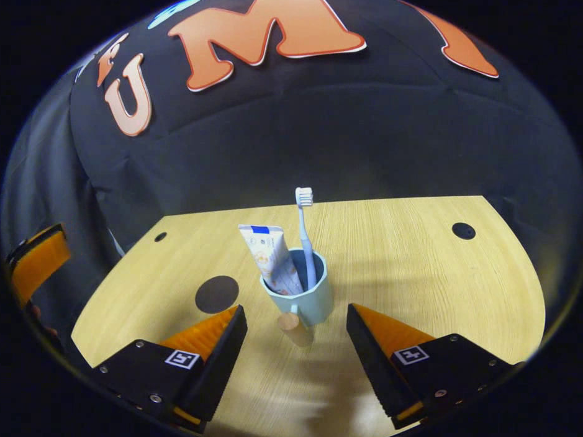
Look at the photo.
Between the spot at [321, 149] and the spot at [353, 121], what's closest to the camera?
the spot at [353, 121]
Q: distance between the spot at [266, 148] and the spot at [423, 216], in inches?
15.1 inches
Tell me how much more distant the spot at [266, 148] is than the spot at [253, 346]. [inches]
7.8 inches
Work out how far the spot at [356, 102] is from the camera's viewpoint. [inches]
11.6 inches
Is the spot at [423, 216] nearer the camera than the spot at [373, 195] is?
yes
